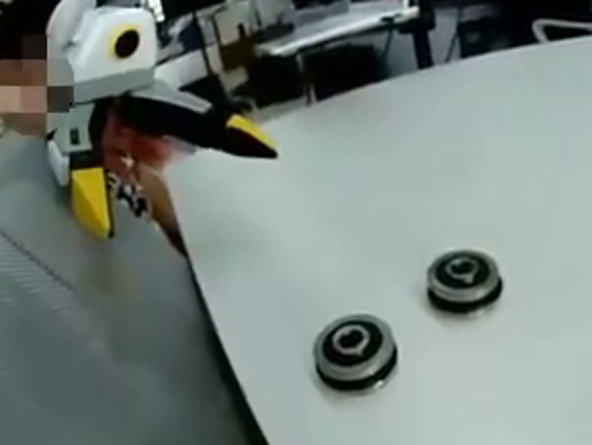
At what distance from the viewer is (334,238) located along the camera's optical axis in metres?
0.333

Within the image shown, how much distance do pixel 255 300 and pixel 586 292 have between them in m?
0.217

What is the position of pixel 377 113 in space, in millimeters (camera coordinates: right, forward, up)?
(106, 568, 148)

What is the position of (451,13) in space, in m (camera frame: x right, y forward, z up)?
(0.697, 1.861, 1.050)

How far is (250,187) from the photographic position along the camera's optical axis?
1.525ft

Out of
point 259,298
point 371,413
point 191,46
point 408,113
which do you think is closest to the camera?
point 371,413

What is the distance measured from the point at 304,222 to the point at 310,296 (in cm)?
9.6

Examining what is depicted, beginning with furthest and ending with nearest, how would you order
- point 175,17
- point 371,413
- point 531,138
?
point 175,17
point 531,138
point 371,413

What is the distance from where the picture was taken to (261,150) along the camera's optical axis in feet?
1.103

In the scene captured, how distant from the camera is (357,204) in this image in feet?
1.214

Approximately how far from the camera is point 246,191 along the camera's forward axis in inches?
18.11

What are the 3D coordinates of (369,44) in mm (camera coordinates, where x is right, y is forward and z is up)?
(378, 2356, 1043)

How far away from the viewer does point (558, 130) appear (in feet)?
1.328

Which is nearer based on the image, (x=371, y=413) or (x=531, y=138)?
(x=371, y=413)

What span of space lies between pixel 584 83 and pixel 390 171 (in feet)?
1.318

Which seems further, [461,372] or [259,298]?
[259,298]

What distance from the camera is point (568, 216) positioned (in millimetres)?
275

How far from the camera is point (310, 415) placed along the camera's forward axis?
0.204 metres

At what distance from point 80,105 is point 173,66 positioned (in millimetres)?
3661

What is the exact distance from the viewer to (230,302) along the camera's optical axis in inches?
11.98

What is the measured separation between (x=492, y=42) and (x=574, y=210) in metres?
1.977

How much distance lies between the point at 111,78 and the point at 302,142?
0.295 meters

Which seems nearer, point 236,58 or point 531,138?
point 531,138
